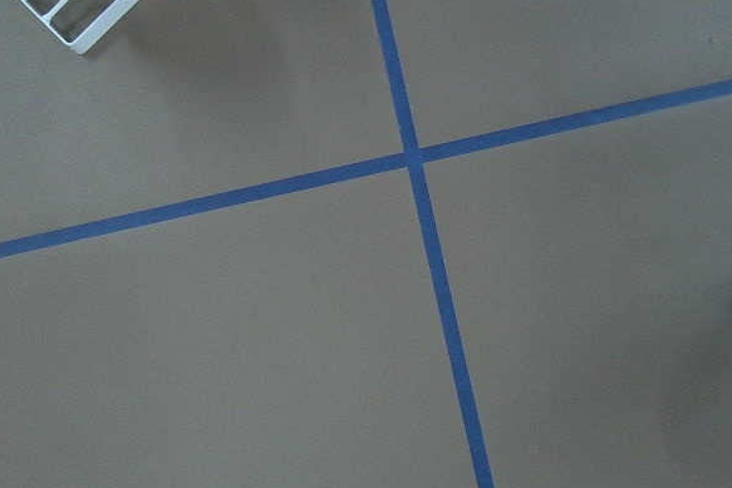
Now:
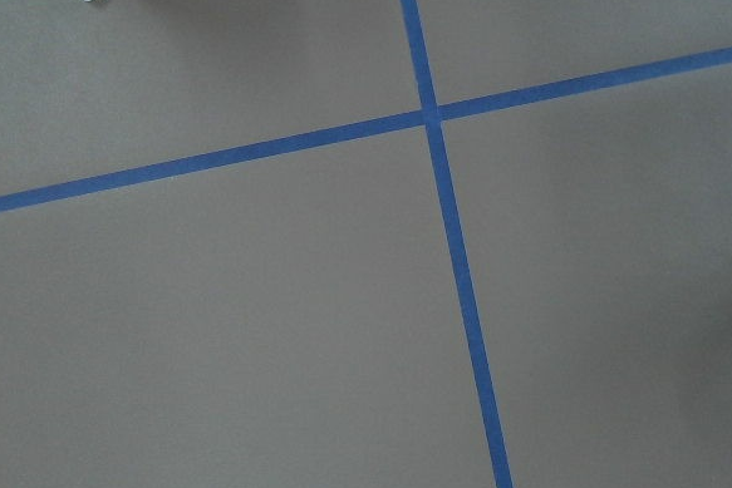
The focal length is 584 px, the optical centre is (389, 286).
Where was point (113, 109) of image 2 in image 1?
[107, 157]
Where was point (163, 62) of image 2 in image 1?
[155, 111]
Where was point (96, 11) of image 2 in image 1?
[88, 64]
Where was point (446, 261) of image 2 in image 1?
[431, 298]
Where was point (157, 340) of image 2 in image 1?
[152, 380]
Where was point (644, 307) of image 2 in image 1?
[625, 340]
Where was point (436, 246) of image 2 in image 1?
[421, 284]
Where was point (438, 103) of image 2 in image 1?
[420, 146]
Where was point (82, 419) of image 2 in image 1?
[80, 459]
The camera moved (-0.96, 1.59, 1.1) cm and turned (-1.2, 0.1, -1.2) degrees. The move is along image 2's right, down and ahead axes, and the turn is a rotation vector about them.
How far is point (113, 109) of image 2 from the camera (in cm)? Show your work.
In image 1: (107, 157)
Lens distortion: small
Corrected for the turn = (107, 157) rotated by (1.2, -0.1, 1.2) degrees = (107, 138)
Shift in y = 138 - 109 = 29 px
Pixels from centre = 138 - 286 = -148 px
Depth = (focal length * move down - pixels from centre * move ahead) / shift = (584 * 1.59 - (-148) * 1.1) / 29 = (928.56 - (-162.8)) / 29 = 1091.36 / 29 = 37.6 cm
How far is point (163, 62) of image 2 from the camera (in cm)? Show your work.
In image 1: (155, 111)
Lens distortion: small
Corrected for the turn = (155, 111) rotated by (1.2, -0.1, 1.2) degrees = (156, 93)
Shift in y = 93 - 62 = 31 px
Pixels from centre = 93 - 286 = -193 px
Depth = (focal length * move down - pixels from centre * move ahead) / shift = (584 * 1.59 - (-193) * 1.1) / 31 = (928.56 - (-212.3)) / 31 = 1140.86 / 31 = 36.8 cm
